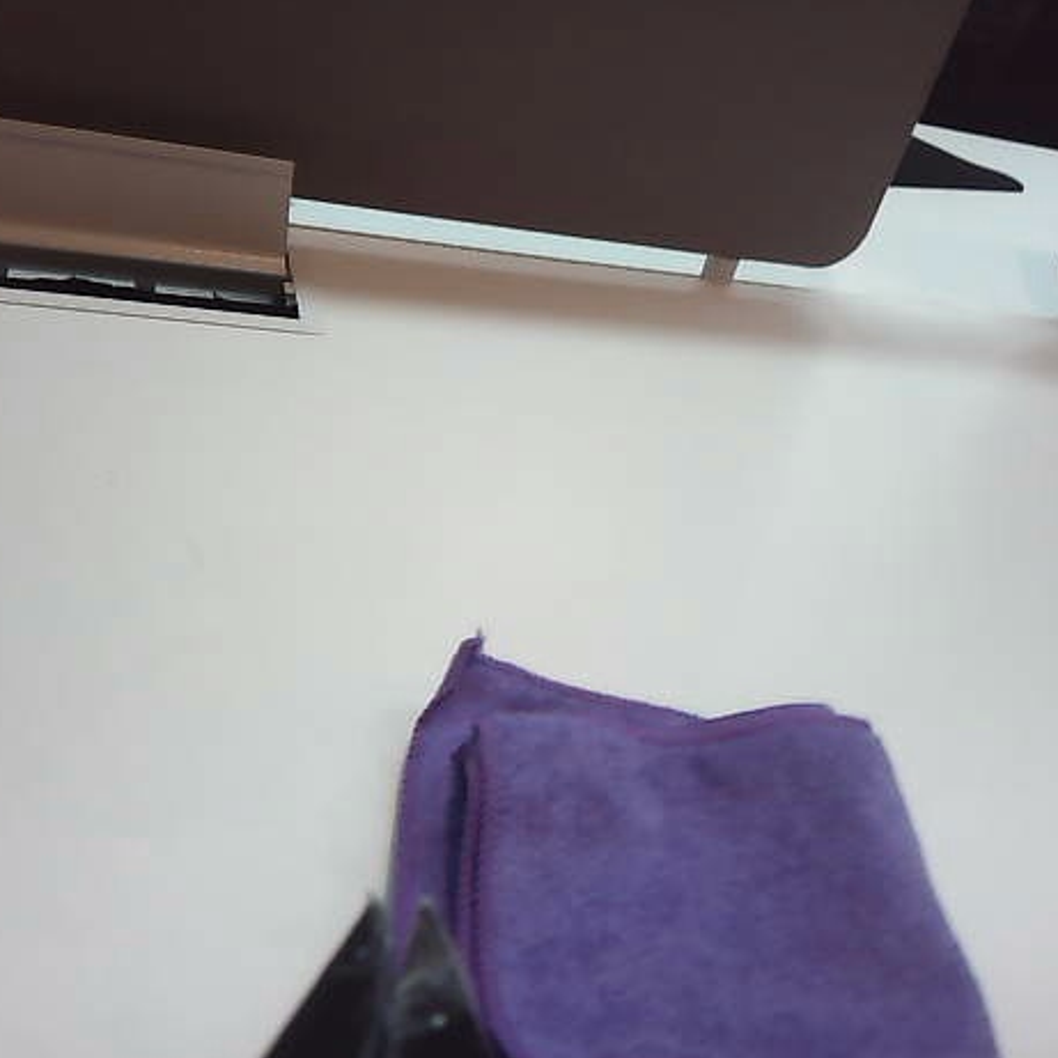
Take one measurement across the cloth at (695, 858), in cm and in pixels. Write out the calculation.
Actual span ≈ 15.2 cm
Endpoints: (395, 858), (921, 858)
Span in the image = 921 - 395 = 526 px
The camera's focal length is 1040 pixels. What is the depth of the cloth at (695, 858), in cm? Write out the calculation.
Depth = focal length · actual span / span in the image = 1040 · 15.2 / 526 = 30.1 cm
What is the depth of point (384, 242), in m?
0.684
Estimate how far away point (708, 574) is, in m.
0.444
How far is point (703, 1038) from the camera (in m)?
0.249
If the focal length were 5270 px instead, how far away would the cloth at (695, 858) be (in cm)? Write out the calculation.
Depth = focal length · actual span / span in the image = 5270 · 15.2 / 526 = 152.3 cm
